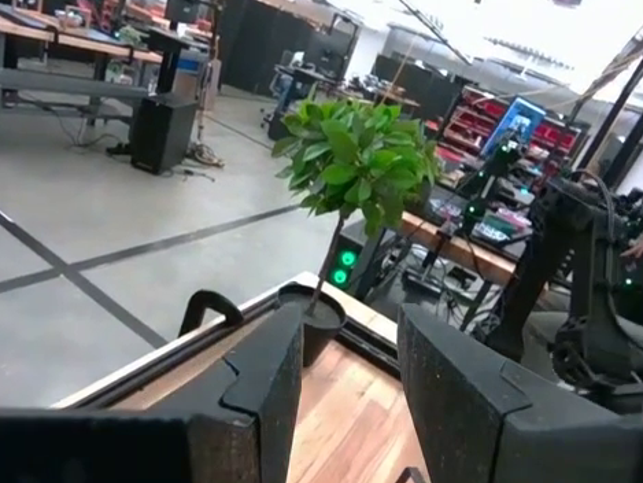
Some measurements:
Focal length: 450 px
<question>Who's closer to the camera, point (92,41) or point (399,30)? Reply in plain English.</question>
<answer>Closer: point (92,41)</answer>
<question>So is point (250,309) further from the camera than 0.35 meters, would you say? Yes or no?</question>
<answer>yes</answer>
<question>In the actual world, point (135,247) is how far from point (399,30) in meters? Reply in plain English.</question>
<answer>About 3.95 meters, straight-line.</answer>
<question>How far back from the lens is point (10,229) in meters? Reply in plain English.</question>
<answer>About 2.37 meters from the camera.</answer>
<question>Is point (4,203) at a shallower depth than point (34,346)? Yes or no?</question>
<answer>no</answer>
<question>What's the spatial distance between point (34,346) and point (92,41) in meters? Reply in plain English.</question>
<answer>2.45 meters</answer>
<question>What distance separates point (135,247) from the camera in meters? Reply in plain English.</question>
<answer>Somewhere near 2.66 meters.</answer>
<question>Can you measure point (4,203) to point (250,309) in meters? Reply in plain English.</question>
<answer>Looks like 2.49 meters.</answer>
